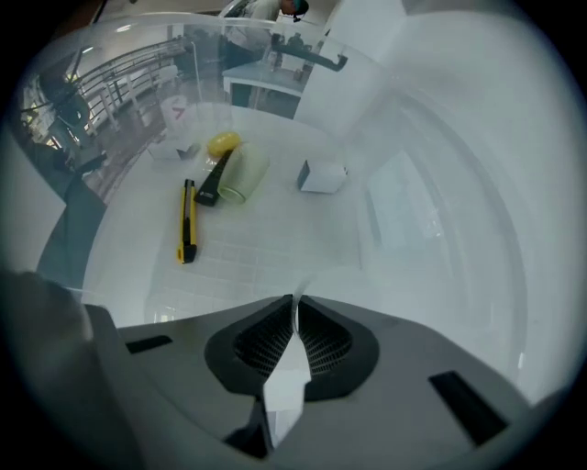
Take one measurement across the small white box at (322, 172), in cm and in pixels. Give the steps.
True size ≈ 7.7 cm
Opposite edges: (320, 193), (324, 160)
Size in the image = √((324 − 320)² + (193 − 160)²) = 33 px
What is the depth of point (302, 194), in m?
0.318
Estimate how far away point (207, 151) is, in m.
0.285
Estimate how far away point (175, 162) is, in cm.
25.0
